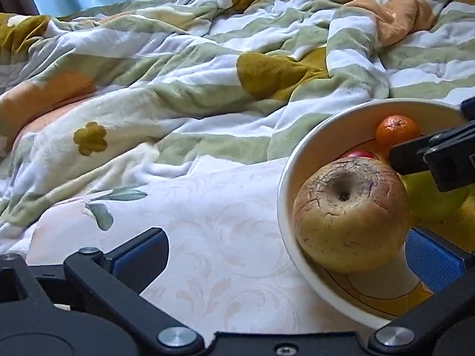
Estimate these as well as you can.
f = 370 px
Operator: If you swept your gaze across the photo from one side edge to the other, which edge, right or left, should you start from to reach the wrinkled brown apple as late as possible?
Robot: left
Operator: Suppose you trimmed away the left half of the picture. Would most of the small orange at <395, 130> remain?
Robot: yes
